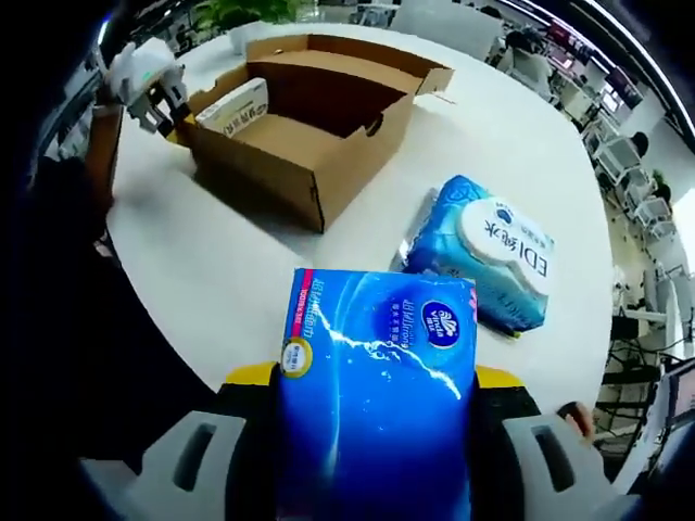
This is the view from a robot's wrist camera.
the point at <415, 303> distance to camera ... 9 centimetres
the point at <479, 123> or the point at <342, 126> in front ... The point at <342, 126>
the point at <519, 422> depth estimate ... 5 centimetres
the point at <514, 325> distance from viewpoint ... 18 centimetres
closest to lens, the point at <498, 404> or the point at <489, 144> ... The point at <498, 404>
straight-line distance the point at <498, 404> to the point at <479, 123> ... 44 centimetres
